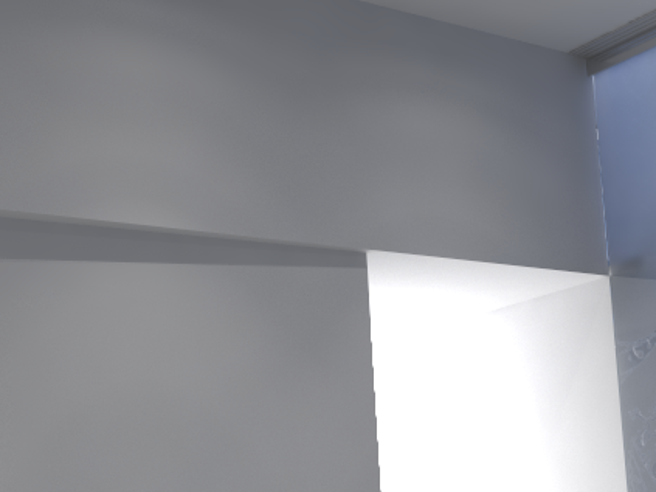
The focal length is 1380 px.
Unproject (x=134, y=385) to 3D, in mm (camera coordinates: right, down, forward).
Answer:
(-485, 354, 3521)

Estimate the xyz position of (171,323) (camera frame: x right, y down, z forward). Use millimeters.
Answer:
(-401, 203, 3617)

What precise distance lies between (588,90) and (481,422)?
127cm

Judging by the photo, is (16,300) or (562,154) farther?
(562,154)

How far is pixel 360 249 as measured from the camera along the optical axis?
395 cm

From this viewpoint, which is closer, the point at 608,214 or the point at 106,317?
the point at 106,317

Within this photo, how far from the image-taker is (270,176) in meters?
3.83

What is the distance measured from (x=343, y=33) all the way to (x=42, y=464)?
154 cm

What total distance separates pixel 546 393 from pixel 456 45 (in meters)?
1.24

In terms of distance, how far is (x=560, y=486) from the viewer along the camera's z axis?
4607mm

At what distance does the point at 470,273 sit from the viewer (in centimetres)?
436

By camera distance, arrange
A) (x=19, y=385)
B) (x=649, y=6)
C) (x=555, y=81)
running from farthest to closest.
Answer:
(x=555, y=81) > (x=649, y=6) > (x=19, y=385)

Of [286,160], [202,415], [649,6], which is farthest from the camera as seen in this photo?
[649,6]

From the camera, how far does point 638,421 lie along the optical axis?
14.1 ft

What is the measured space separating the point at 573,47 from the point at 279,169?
4.14 ft

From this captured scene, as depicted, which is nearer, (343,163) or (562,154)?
(343,163)

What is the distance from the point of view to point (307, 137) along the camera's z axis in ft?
12.9

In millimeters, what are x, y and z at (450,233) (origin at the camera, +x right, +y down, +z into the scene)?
(369, -37, 4147)

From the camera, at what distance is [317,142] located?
12.9 feet

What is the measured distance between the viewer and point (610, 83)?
4.54 m

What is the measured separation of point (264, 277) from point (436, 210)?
2.07 ft

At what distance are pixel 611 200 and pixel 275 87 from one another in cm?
125

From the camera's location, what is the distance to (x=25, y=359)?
11.1ft
